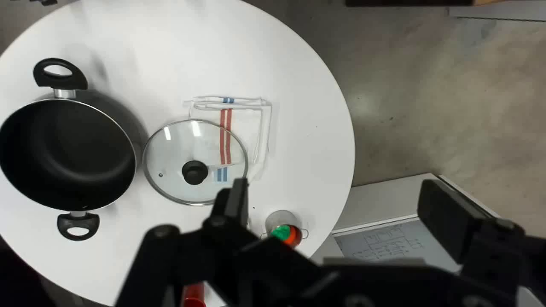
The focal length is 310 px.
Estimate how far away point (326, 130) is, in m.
0.793
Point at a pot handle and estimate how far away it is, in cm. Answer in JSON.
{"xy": [73, 81], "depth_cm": 55.2}
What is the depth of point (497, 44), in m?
1.524
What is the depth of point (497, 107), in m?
1.679
